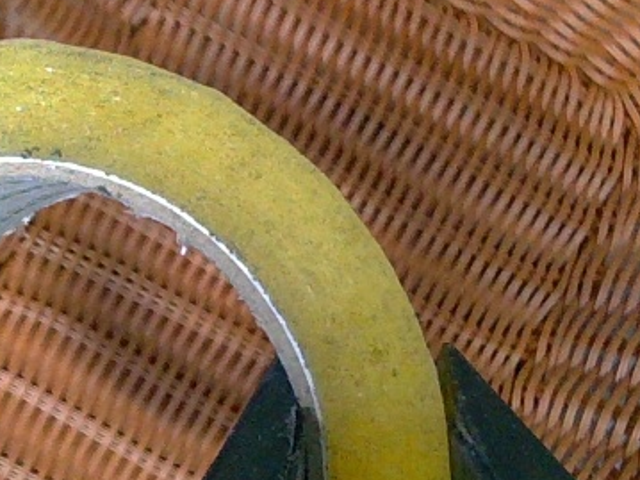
Question: Give me the depth of the basket seen at (464, 95).
(1) 130 mm
(2) 38 mm
(3) 242 mm
(4) 70 mm
Answer: (3) 242 mm

Question: Compute the depth of the tape seen at (75, 102) in camera coordinates.
(1) 35 mm
(2) 83 mm
(3) 128 mm
(4) 54 mm
Answer: (2) 83 mm

Question: how far the tape seen at (75, 102) from the basket seen at (464, 95)
(1) 84 mm
(2) 180 mm
Answer: (2) 180 mm

Question: closest to cam between the spot at pixel (471, 156) and the spot at pixel (289, 232)?
(1) the spot at pixel (289, 232)
(2) the spot at pixel (471, 156)
Answer: (1) the spot at pixel (289, 232)

Question: Let me know the depth of the spot at pixel (79, 157).
(1) 44 mm
(2) 83 mm
(3) 155 mm
(4) 292 mm
Answer: (2) 83 mm

Question: Of the two, the spot at pixel (398, 161) and the spot at pixel (262, 193), which is closest to the camera?
(1) the spot at pixel (398, 161)
(2) the spot at pixel (262, 193)
Answer: (2) the spot at pixel (262, 193)

